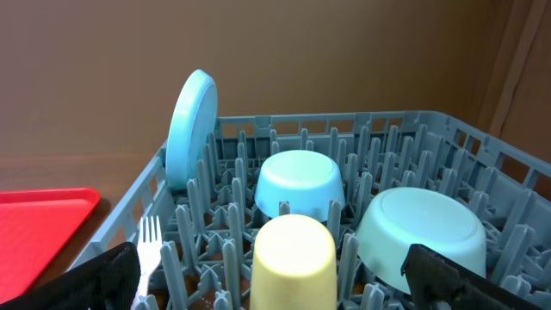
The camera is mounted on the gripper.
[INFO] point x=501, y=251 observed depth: 32 cm.
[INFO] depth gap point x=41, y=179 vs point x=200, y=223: 17 cm.
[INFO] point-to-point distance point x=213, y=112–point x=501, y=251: 42 cm.
